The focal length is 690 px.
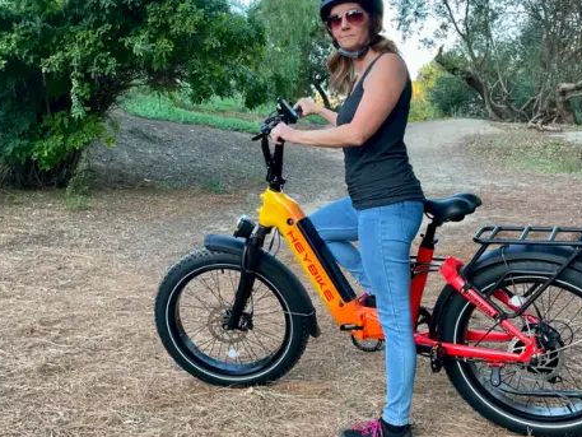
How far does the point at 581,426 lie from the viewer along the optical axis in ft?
8.98

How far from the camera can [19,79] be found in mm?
7460

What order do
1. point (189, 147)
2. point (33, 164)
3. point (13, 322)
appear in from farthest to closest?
point (189, 147)
point (33, 164)
point (13, 322)

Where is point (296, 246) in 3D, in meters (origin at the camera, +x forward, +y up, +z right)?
(3.05, -0.12, 0.02)

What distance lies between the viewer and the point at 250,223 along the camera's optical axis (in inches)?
124

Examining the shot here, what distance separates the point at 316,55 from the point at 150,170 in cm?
1431

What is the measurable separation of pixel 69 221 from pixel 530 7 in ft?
60.9

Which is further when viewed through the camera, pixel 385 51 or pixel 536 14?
pixel 536 14

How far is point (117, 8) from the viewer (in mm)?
7141

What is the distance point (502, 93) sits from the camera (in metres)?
24.3

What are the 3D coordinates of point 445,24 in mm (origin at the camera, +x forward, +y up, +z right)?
(22465, 6313, 5025)

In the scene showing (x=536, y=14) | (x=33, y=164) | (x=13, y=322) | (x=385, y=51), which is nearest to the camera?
(x=385, y=51)

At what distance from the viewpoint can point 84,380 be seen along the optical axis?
334 centimetres

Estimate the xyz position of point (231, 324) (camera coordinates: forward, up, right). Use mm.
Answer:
(3271, -503, -285)

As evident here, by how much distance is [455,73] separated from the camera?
23.7 m

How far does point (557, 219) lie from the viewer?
7356 mm

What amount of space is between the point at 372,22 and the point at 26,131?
5.93 m

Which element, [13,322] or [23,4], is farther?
[23,4]

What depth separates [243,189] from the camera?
30.6ft

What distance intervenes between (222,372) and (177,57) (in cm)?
511

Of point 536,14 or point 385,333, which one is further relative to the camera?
point 536,14

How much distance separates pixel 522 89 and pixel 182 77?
62.5 ft

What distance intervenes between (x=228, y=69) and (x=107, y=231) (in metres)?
2.46
